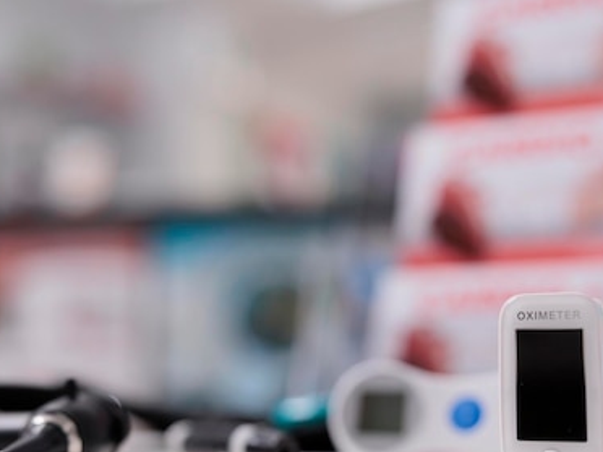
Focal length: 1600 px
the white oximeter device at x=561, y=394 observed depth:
20 inches.
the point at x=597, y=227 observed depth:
30 inches.
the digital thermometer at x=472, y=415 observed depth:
25 inches.
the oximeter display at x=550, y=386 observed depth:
20 inches.
